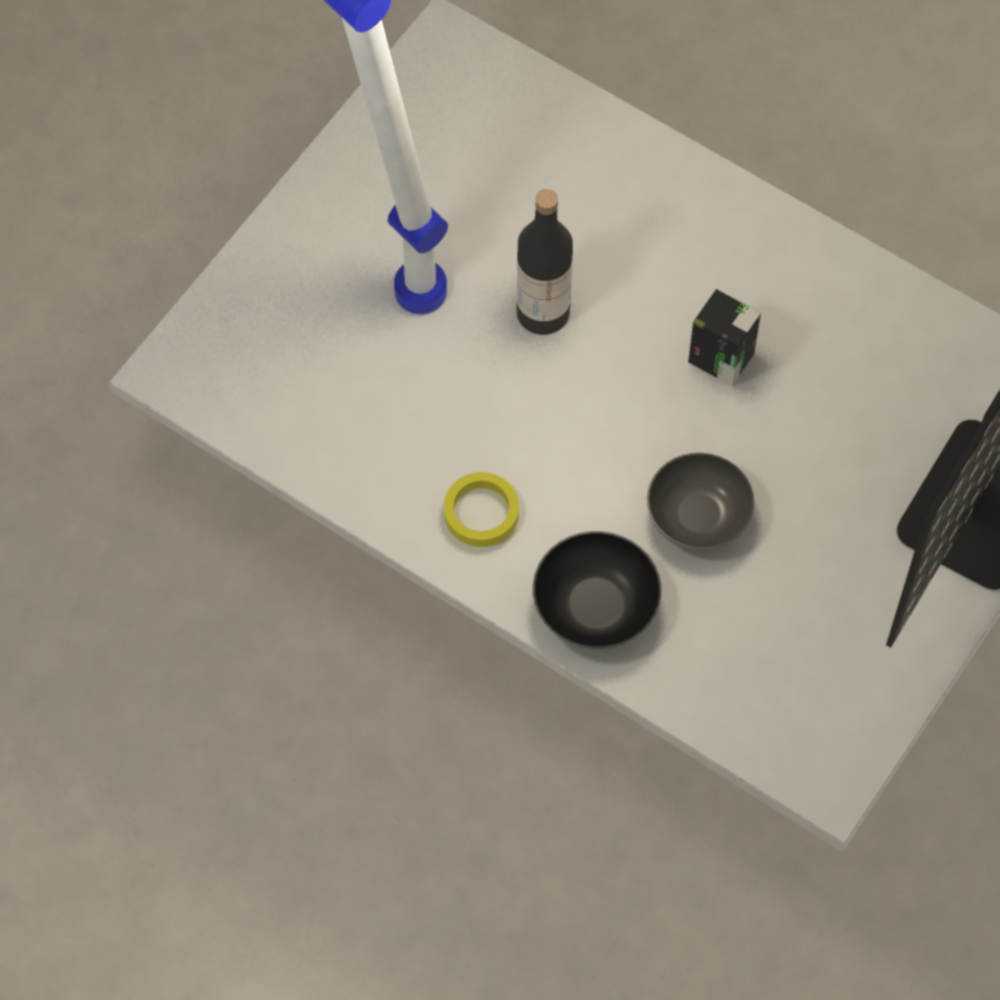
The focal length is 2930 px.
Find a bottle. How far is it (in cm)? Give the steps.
Position in the image: (544, 269)
Edge pixels: (517, 261), (571, 262)
Apparent size = sqrt((571 - 517)^2 + (262 - 261)^2) = 54 px
Physical size: about 7.3 cm
Distance = focal length * physical size / apparent size = 2930 * 7.3 / 54 = 396.1 cm
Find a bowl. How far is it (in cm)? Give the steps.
Position in the image: (700, 501)
Edge pixels: (647, 502), (753, 502)
Apparent size = 753 - 647 = 106 px
Physical size: about 14.4 cm
Distance = focal length * physical size / apparent size = 2930 * 14.4 / 106 = 398.0 cm
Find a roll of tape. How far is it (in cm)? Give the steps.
Position in the image: (481, 483)
Edge pixels: (444, 509), (518, 509)
Apparent size = 518 - 444 = 74 px
Physical size: about 10.1 cm
Distance = focal length * physical size / apparent size = 2930 * 10.1 / 74 = 399.9 cm
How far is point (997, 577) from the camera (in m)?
3.948
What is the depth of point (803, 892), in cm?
443.6
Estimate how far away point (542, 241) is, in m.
3.928
